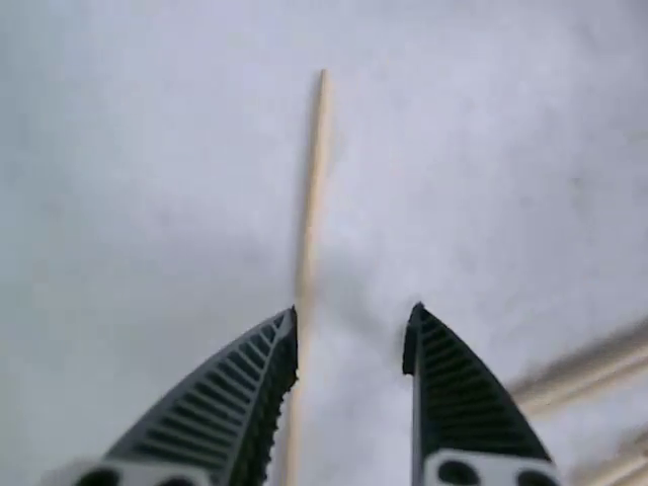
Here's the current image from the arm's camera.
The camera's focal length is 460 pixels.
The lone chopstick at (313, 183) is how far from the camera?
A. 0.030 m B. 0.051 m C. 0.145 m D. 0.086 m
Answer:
C.
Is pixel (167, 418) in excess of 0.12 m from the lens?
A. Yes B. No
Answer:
B.
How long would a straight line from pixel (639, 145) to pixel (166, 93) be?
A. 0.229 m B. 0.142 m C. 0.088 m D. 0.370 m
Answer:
B.
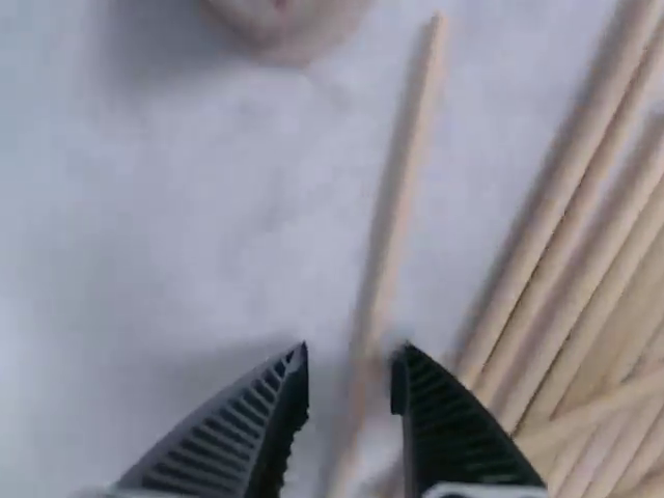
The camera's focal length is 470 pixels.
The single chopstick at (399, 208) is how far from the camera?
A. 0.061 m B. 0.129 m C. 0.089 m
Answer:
B.
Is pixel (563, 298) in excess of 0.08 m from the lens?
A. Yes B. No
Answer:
A.
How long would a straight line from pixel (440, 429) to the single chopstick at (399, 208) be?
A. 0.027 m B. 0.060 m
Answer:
B.
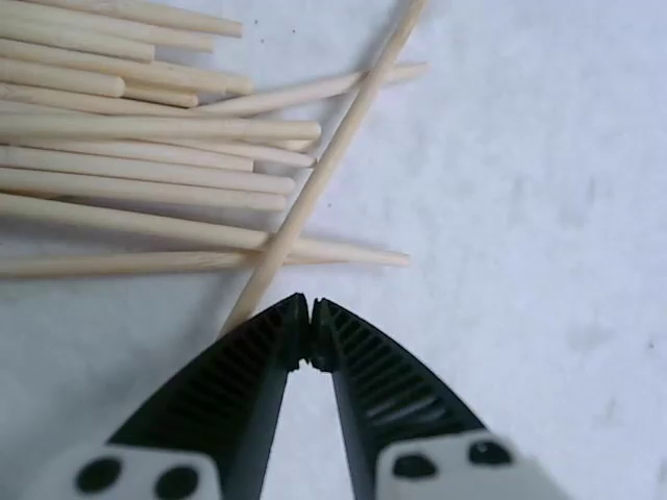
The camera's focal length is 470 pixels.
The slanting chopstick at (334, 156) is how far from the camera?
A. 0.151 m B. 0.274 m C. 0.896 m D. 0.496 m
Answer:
A.
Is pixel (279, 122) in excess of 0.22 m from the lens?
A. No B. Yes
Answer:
A.
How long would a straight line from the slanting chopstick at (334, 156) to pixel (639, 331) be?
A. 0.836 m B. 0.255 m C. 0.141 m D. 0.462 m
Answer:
C.
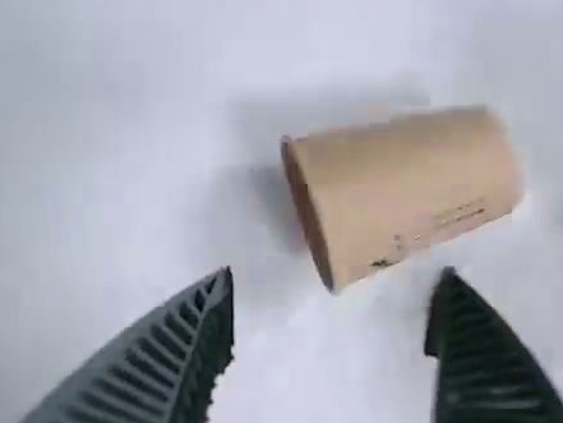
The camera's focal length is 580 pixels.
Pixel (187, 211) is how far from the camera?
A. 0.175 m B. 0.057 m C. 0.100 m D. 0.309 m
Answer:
D.
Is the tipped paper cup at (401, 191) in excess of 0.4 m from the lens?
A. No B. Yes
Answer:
A.
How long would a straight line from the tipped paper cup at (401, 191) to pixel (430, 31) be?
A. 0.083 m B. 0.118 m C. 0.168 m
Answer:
B.
